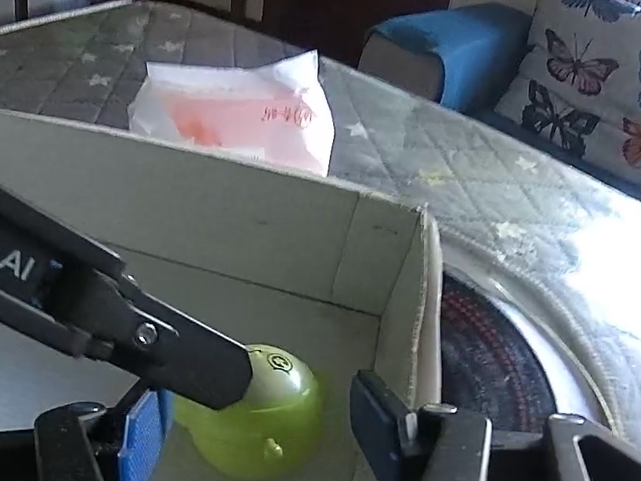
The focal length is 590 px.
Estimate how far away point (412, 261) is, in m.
0.251
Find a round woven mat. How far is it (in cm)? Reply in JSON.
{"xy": [497, 357], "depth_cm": 28.6}
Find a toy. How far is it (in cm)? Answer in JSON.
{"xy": [273, 424], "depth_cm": 18.4}
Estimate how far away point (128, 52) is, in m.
0.587
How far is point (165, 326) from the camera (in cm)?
13.4
